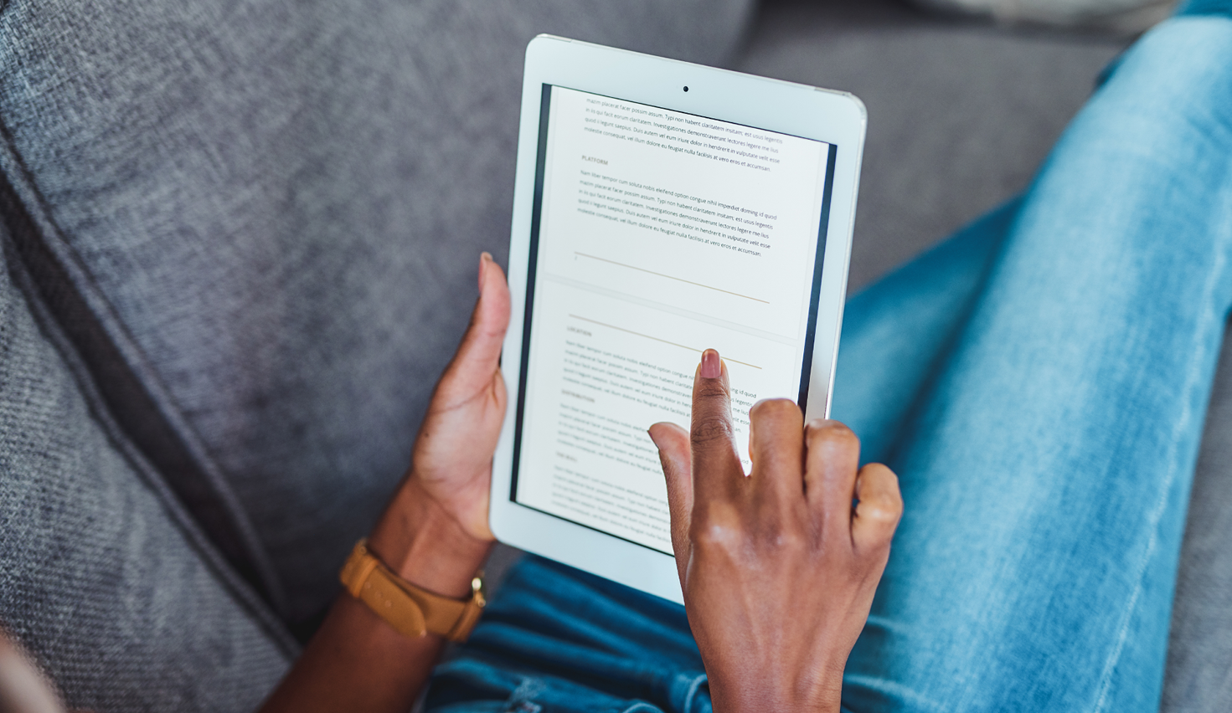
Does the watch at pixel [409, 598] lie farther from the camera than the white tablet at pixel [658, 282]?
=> Yes
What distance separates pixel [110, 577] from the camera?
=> Roughly 369 mm
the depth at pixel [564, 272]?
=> Roughly 376 mm
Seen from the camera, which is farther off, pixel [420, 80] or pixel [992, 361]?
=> Pixel [420, 80]
